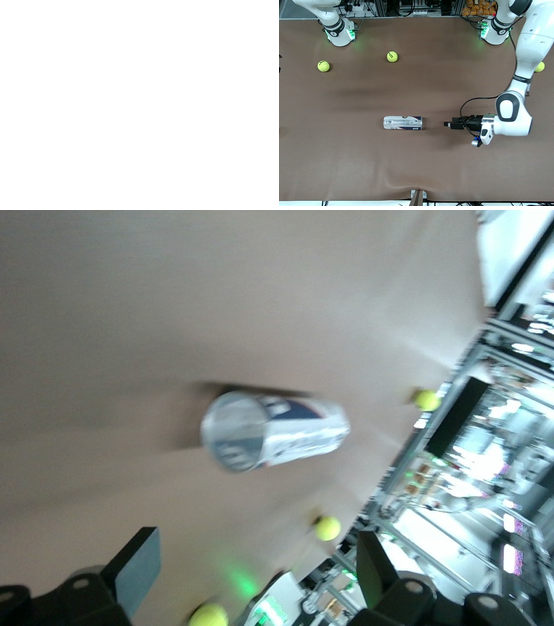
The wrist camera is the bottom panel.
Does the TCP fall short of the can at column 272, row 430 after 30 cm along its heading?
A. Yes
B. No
B
